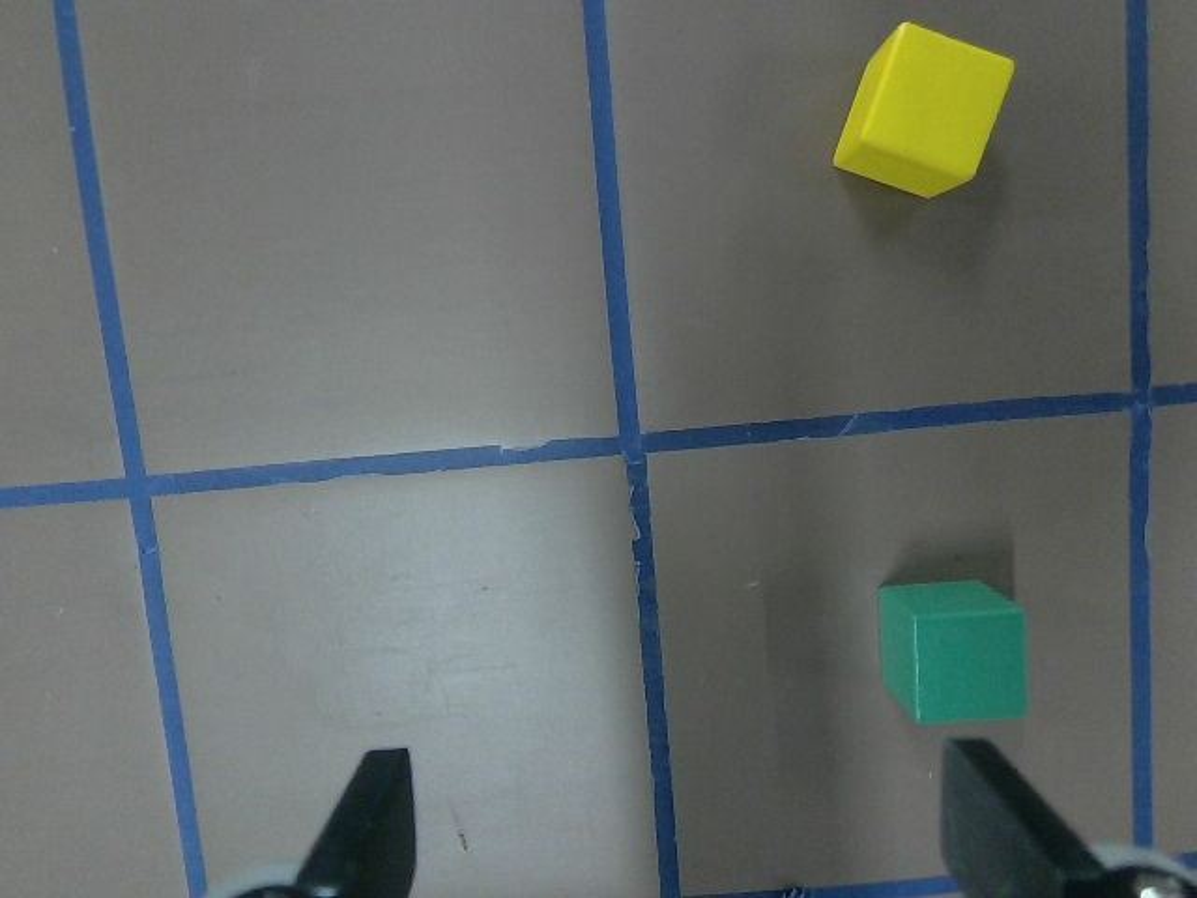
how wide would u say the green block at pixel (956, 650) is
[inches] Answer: approx. 2.5 inches
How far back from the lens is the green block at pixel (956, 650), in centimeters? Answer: approx. 37.1 centimeters
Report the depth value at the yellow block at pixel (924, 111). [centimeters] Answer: approx. 34.6 centimeters
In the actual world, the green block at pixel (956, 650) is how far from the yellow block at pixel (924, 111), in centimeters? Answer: approx. 22.3 centimeters
